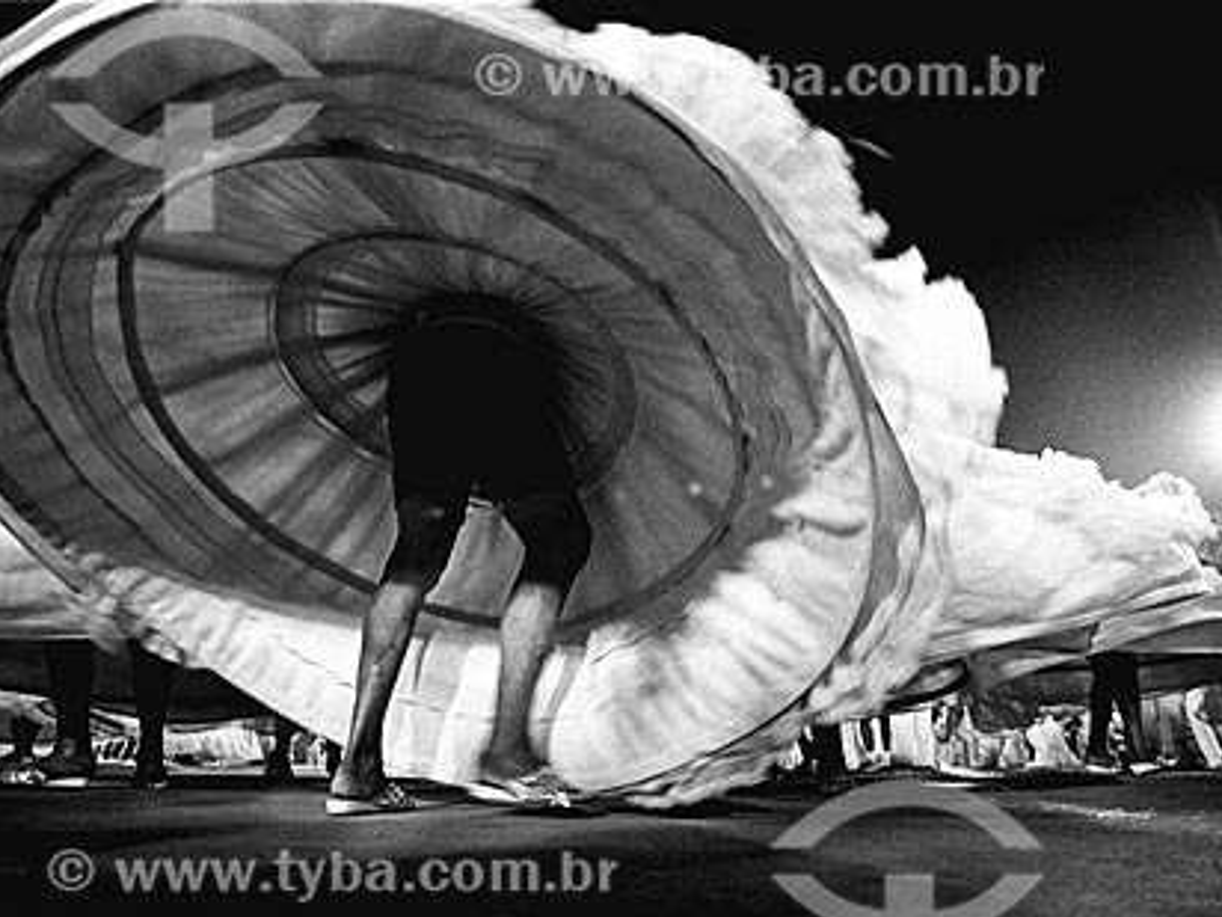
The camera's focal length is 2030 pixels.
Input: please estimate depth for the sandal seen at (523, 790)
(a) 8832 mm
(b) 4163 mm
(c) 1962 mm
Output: (b)
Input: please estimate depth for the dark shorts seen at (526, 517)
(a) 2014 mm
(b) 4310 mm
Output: (b)
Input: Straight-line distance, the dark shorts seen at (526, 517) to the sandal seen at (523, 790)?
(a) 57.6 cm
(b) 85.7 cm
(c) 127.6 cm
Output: (a)
